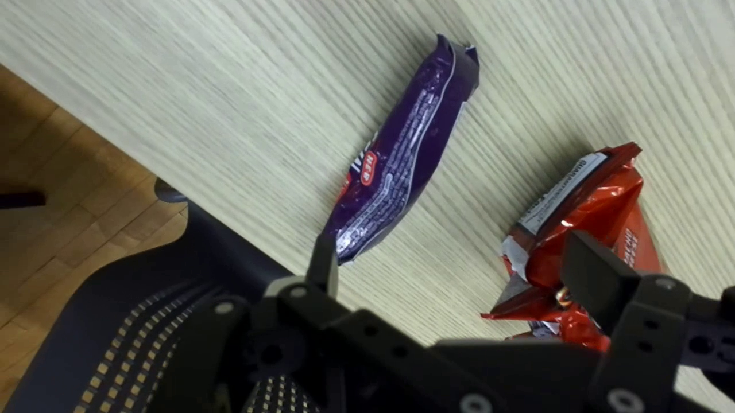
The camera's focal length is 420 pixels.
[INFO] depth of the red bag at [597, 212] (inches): 8
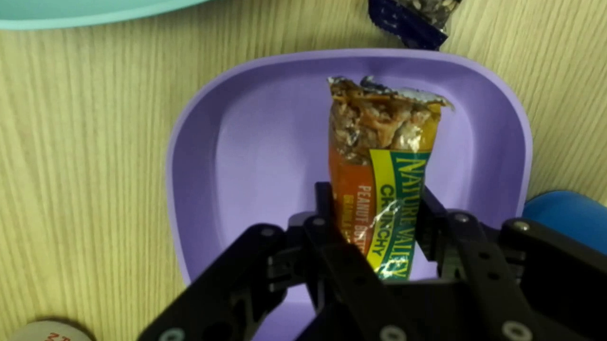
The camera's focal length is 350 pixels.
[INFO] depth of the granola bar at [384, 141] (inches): 6
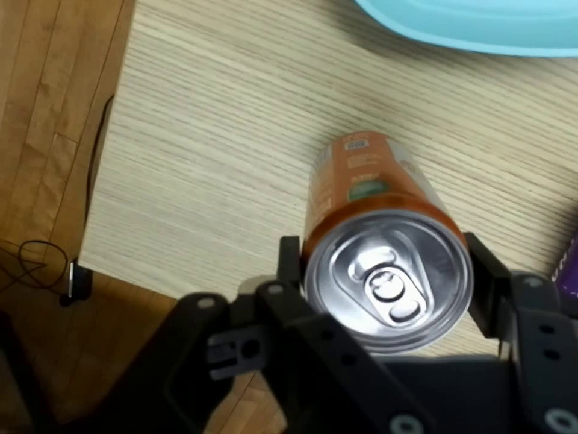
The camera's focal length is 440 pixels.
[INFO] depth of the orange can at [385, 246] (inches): 6
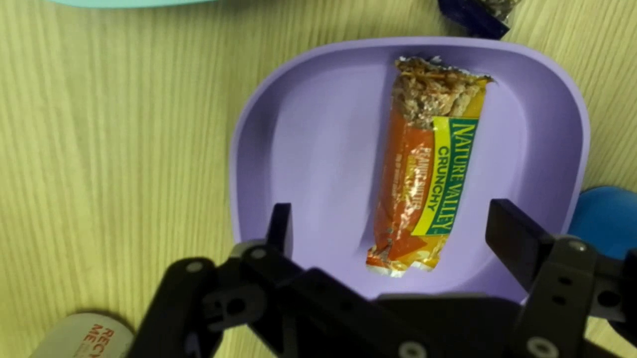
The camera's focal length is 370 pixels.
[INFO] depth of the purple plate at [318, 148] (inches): 8
